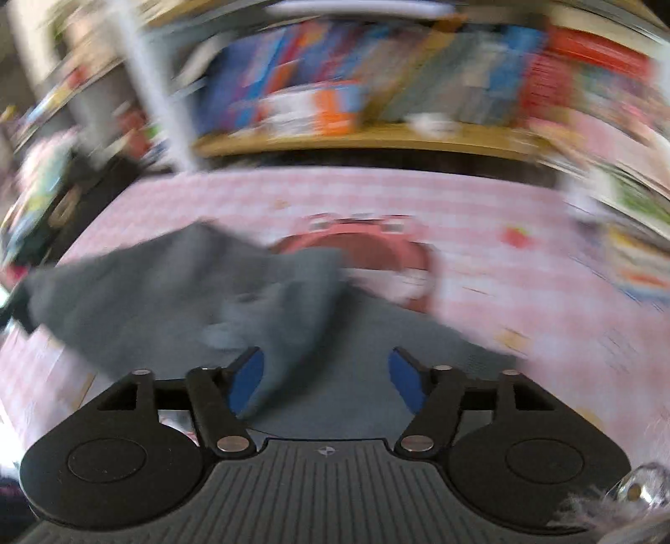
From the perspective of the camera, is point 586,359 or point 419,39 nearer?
point 586,359

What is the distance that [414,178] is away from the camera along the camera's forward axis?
40.6cm

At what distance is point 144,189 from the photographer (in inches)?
22.96

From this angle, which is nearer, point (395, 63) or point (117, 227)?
point (395, 63)

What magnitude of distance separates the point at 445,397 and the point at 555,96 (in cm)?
52.8

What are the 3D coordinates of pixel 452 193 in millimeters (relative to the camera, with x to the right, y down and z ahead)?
(166, -109, 372)

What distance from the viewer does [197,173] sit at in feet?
1.84

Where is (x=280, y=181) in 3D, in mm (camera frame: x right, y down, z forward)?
(-67, -148, 462)

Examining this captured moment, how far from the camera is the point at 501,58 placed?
12.40 inches

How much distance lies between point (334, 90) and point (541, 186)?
1.090 ft

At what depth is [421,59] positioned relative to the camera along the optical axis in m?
0.36

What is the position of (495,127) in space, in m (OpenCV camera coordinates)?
(0.274, -0.240, 0.403)

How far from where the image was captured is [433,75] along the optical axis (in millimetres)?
375

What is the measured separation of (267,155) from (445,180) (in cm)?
35.5

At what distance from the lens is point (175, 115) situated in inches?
19.25

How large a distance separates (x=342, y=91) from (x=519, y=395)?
0.45m

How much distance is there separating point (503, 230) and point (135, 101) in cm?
104.6

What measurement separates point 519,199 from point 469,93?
0.19 metres

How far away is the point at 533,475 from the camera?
3.9 centimetres

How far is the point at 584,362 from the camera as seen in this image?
0.19 meters

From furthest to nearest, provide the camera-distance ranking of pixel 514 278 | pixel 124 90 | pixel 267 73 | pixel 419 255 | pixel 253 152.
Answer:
pixel 124 90 → pixel 253 152 → pixel 267 73 → pixel 419 255 → pixel 514 278

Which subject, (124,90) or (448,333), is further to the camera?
(124,90)

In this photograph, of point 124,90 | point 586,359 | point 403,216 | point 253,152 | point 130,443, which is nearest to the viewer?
point 130,443
